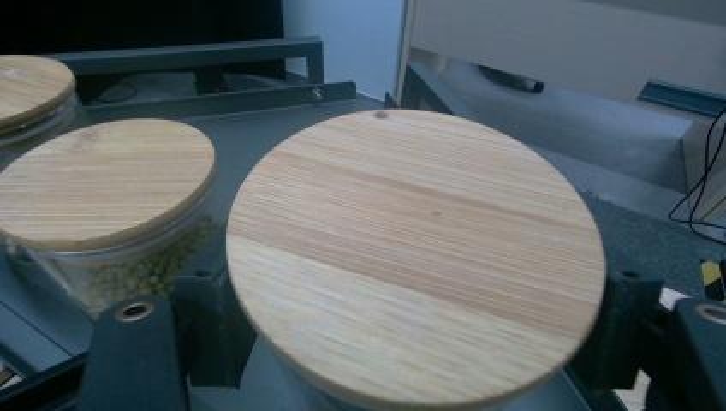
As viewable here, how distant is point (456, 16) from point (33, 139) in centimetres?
142.6

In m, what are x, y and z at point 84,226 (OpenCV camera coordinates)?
(-0.075, 0.005, 0.101)

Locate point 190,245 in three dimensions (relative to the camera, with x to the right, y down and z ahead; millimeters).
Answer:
(-57, 13, 123)

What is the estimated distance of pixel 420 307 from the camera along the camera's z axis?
2.04 inches

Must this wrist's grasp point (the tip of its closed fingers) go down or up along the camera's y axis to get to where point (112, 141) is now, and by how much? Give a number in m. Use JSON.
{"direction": "up", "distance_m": 0.032}

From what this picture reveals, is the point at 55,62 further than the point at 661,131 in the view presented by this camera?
No

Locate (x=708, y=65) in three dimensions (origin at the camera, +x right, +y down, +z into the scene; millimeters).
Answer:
(1011, -412, 1081)

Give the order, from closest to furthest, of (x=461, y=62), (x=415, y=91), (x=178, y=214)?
(x=178, y=214) < (x=415, y=91) < (x=461, y=62)

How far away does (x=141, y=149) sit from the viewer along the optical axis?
0.13 metres

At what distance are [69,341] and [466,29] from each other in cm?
146.4

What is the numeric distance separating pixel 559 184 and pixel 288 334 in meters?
0.05

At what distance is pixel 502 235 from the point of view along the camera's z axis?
0.06 m

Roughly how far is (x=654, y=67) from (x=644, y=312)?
1448 millimetres

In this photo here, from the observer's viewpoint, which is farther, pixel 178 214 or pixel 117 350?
pixel 178 214

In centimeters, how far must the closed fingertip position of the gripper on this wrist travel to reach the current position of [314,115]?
22.1

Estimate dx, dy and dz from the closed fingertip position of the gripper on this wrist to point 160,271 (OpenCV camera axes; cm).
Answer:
(-7.4, 1.3, 0.7)

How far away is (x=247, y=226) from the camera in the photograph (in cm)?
6.1

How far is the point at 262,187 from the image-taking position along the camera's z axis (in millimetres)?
67

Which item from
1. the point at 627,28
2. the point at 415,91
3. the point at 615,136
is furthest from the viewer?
the point at 615,136

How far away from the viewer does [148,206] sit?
108 millimetres

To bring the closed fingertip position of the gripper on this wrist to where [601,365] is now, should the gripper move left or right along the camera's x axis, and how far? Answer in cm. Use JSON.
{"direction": "right", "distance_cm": 3.9}

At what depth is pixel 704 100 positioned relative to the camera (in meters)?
1.12

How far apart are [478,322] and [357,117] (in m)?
0.05

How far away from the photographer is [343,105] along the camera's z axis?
0.32 meters

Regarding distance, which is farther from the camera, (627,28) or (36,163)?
(627,28)

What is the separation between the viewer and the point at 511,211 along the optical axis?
6.4 centimetres

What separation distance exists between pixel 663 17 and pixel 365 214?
143.7 cm
